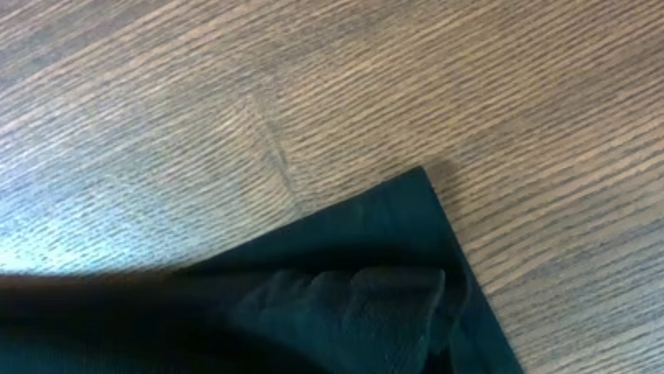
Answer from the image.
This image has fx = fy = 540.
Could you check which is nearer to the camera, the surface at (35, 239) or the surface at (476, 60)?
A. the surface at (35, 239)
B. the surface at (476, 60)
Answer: B
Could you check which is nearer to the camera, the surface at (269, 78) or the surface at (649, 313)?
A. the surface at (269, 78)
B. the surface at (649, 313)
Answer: B
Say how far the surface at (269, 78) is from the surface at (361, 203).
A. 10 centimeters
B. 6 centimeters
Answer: B
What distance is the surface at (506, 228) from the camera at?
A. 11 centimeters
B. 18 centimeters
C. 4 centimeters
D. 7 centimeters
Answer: B
